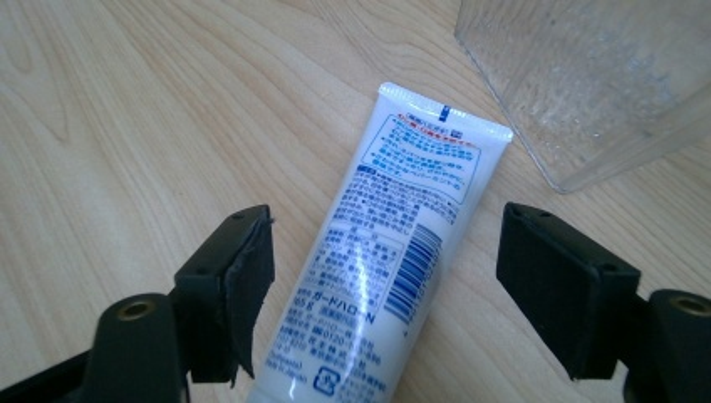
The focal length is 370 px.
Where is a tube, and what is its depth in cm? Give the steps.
Pixel: (394, 244)
Edges: (317, 239), (436, 290)
Size in pixels = √((436 − 317)² + (290 − 239)²) = 129 px
Real size ≈ 4.4 cm
Distance from the camera = focal length × real size / size in pixels = 370 × 4.4 / 129 = 12.6 cm
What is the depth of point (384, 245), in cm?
11.8
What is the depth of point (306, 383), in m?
0.102
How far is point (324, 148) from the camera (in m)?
0.163
